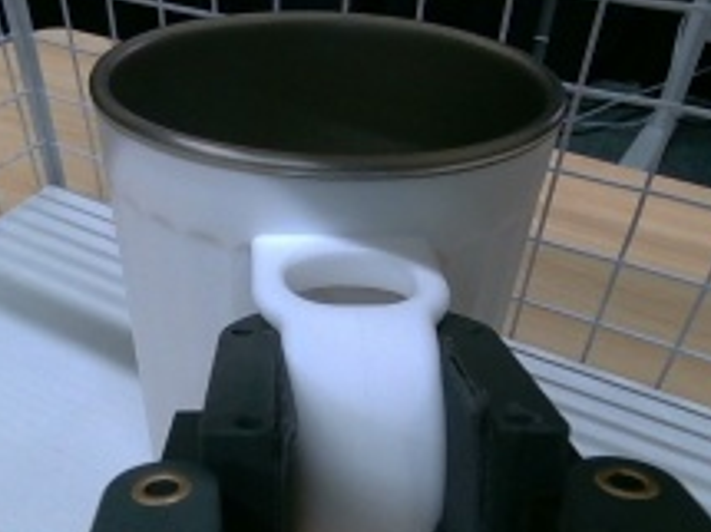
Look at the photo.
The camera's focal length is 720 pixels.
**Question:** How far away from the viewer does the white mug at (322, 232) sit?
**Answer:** About 10.3 centimetres

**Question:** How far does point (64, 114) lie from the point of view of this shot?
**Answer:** About 43.5 centimetres

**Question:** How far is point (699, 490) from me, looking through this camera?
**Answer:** About 22.0 centimetres

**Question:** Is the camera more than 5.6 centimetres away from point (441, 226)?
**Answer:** Yes

